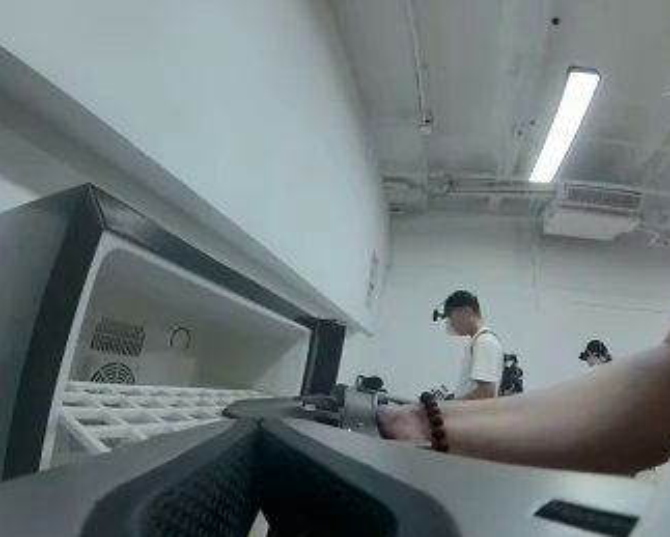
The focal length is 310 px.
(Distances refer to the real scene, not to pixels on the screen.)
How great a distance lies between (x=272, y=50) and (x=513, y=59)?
192.3cm

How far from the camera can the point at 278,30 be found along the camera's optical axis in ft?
3.627

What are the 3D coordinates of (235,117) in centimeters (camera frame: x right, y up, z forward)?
(-29.7, 48.2, 88.9)

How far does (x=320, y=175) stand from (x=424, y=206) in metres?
2.473

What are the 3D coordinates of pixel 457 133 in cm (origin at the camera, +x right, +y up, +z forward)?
(116.1, 121.9, 277.5)

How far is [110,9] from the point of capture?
0.426 metres

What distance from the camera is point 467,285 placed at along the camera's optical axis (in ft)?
11.670

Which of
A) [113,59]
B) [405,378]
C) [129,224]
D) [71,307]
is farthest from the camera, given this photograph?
[405,378]

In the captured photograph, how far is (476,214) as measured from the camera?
3805 mm

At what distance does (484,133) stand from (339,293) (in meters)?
2.025

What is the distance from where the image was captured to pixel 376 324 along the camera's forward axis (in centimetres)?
362.0

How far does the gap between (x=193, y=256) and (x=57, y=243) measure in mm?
113

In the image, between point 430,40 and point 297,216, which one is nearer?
point 297,216

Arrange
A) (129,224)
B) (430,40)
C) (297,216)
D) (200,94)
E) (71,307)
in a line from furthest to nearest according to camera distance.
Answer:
1. (430,40)
2. (297,216)
3. (200,94)
4. (129,224)
5. (71,307)

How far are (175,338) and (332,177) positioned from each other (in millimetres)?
1538

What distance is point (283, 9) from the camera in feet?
3.678

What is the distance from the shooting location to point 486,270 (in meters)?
3.559

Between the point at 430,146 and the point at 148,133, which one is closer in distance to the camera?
the point at 148,133

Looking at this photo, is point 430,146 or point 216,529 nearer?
point 216,529

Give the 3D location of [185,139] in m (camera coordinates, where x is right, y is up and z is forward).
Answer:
(-0.368, 0.334, 0.697)

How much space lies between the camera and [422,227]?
153.63 inches

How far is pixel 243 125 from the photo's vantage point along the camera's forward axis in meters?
0.937

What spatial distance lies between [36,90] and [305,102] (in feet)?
3.957
